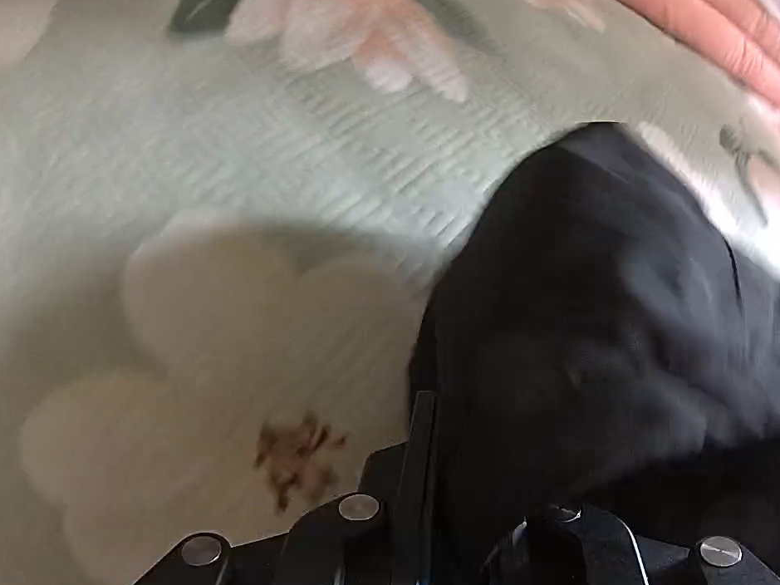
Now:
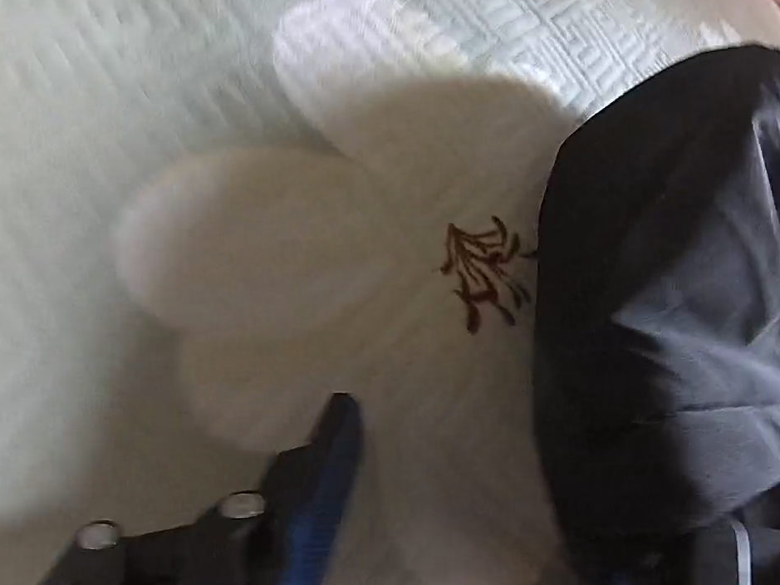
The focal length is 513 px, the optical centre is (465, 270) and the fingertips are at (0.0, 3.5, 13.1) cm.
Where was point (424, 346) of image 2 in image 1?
[240, 522]
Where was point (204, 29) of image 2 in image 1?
[65, 279]
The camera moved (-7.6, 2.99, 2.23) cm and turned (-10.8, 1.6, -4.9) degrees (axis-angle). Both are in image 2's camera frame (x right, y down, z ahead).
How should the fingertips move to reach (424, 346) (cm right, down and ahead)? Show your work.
Match in image 1: (240, 522)
Lens distortion: too large to triangulate
Depth ~ 13.1 cm
Right of the camera = (x - centre x) * depth / focal length = (424 - 465) * 13.1 / 513 = -1.0 cm
Down from the camera = (y - centre y) * depth / focal length = (346 - 270) * 13.1 / 513 = 1.9 cm
From the fingertips = (right, down, depth) - fingertips = (-1.0, 1.9, 13.1) - (0.0, 3.5, 13.1) = (-1.0, -1.6, 0.0) cm
Is that point where the fingertips would close? maybe
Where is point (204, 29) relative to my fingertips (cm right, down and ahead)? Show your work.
Match in image 1: (65, 279)
Lens distortion: too large to triangulate
Depth ~ 11.9 cm
Right of the camera ~ -7.3 cm
Down from the camera ~ -6.8 cm
From the fingertips = (right, down, depth) - fingertips = (-7.3, -6.8, 11.9) - (0.0, 3.5, 13.1) = (-7.3, -10.3, -1.2) cm
Is that point where the fingertips would close? no
